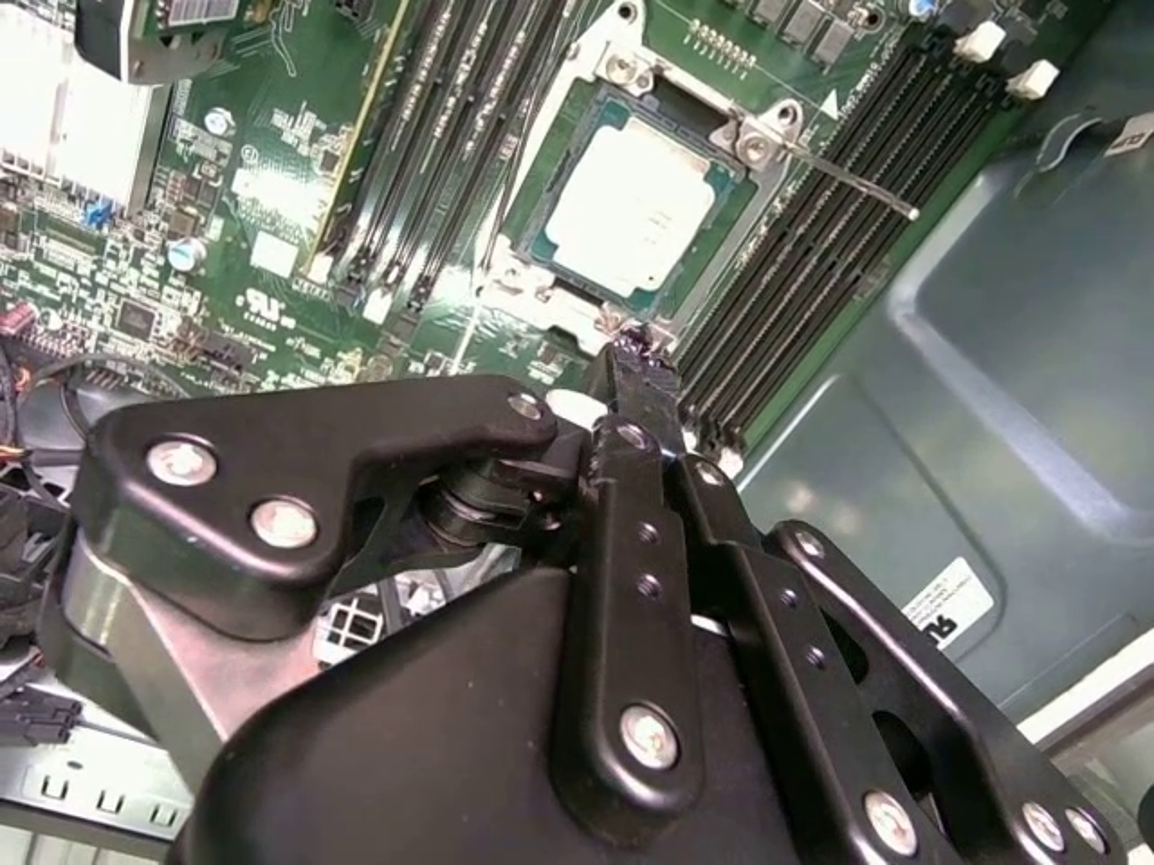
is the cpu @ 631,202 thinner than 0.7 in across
No

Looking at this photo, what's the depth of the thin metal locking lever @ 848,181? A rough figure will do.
Maybe 9 in.

